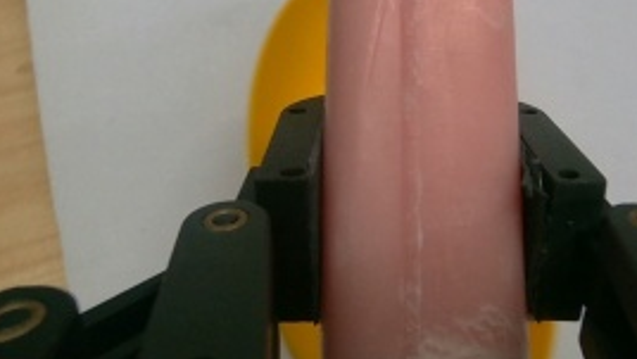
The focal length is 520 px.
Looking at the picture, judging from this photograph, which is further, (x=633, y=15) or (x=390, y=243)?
(x=633, y=15)

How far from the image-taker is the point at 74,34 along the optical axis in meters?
0.200

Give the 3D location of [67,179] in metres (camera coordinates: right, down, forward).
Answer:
(-0.085, 0.000, 0.186)

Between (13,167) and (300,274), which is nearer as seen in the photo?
(300,274)

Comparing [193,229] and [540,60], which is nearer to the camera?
[193,229]

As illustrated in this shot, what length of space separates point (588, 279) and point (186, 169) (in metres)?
0.143

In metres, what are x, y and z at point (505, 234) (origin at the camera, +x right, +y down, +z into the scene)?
(0.026, 0.008, 0.069)

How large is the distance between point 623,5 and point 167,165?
186 millimetres

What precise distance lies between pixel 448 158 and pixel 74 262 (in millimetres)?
150

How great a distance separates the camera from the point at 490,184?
0.069 m

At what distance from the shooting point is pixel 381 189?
6.9 centimetres

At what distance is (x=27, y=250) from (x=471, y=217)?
163 mm

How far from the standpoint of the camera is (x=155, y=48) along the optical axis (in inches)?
7.79

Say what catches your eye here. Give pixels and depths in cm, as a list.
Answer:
- yellow dish (281, 74): 15.3 cm

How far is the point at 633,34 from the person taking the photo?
0.188 meters

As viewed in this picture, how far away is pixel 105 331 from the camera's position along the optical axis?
0.071m

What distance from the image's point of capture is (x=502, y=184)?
70 mm

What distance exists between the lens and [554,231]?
70 millimetres
